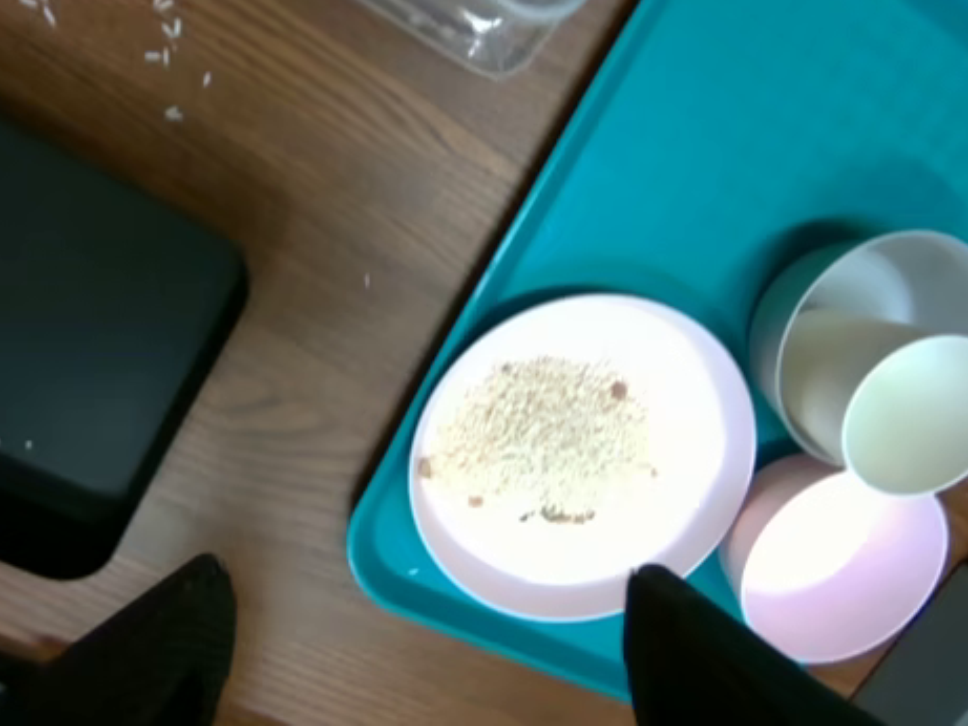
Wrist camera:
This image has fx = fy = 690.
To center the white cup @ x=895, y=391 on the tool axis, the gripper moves 0.21 m right and 0.08 m down.
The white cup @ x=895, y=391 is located 0.31 m from the end effector's fingertips.
